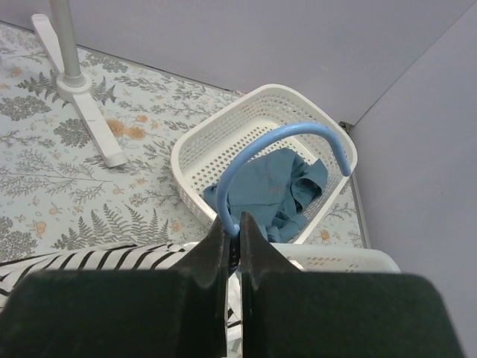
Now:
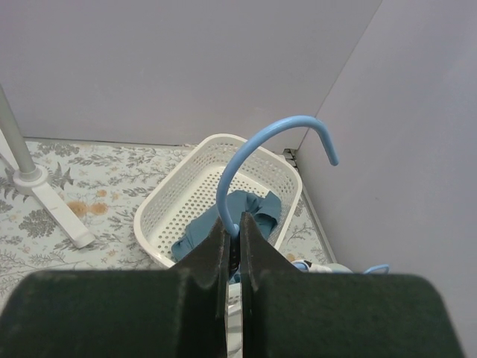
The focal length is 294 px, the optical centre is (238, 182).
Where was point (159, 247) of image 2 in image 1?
[191, 187]
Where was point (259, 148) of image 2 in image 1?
[318, 110]
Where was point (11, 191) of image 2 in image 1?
[52, 93]
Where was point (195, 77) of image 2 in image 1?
[268, 13]
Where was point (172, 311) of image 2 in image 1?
on the gripper
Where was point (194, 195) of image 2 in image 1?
[237, 144]
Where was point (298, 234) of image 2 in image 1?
[338, 213]
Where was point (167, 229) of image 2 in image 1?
[202, 171]
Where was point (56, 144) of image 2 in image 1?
[105, 58]
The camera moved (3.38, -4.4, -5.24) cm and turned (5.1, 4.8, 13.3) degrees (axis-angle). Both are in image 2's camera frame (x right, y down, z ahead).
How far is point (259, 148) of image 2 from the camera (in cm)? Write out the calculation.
Same point in image 1: (318, 110)
Lens distortion: small
Without the rotation = (318, 110) rotated by (-5.1, -4.8, -13.3) degrees = (276, 125)
Parallax in y = 125 - 148 = -23 px
Pixels from centre = 125 - 182 = -57 px
Depth = (focal length × move down - pixels from centre × move ahead) / parallax = (294 × (-4.4) - (-57) × (-5.24)) / (-23) = (-1293.6 - 298.68) / (-23) = -1592.28 / (-23) = 69.2 cm
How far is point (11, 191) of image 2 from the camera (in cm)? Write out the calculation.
Same point in image 1: (52, 93)
Lens distortion: small
Without the rotation = (52, 93) rotated by (-5.1, -4.8, -13.3) degrees = (6, 166)
Parallax in y = 166 - 191 = -25 px
Pixels from centre = 166 - 182 = -16 px
Depth = (focal length × move down - pixels from centre × move ahead) / parallax = (294 × (-4.4) - (-16) × (-5.24)) / (-25) = (-1293.6 - 83.84) / (-25) = -1377.44 / (-25) = 55.1 cm
